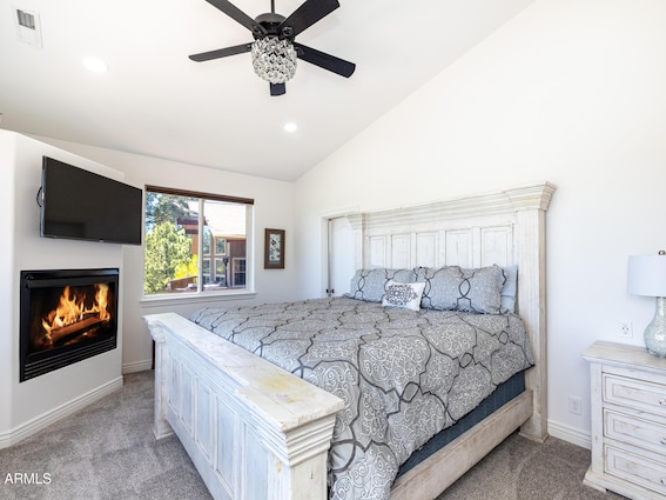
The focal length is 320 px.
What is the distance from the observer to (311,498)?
101 cm

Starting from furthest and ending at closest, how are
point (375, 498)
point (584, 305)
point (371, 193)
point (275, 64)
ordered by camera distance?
point (371, 193) > point (584, 305) > point (275, 64) > point (375, 498)

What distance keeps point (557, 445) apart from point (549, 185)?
6.16 ft

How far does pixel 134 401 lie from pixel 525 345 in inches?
133

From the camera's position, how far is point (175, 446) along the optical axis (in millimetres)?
2303

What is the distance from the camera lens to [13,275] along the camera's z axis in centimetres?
245

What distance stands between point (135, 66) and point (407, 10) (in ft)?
7.17

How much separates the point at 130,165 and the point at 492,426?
4307 millimetres

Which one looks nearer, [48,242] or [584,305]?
[584,305]

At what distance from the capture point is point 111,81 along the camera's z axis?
2.75 meters

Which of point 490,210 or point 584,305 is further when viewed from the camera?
point 490,210

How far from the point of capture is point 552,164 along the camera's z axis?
2.44 m

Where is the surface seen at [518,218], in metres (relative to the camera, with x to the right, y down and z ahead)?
(1.47, -0.25, 2.50)

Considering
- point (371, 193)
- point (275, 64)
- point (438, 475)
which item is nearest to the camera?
point (438, 475)

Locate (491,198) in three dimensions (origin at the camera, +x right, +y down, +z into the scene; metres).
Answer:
(1.35, -0.44, 2.70)

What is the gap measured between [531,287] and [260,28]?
2.52 meters

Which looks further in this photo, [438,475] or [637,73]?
[637,73]

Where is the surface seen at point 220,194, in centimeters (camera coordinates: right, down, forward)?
(-152, -75, 446)

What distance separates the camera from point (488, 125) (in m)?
2.85

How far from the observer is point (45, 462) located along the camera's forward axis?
216 cm

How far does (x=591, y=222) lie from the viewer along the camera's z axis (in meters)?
2.24

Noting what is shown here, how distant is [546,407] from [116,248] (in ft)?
13.8

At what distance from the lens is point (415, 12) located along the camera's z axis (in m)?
2.51
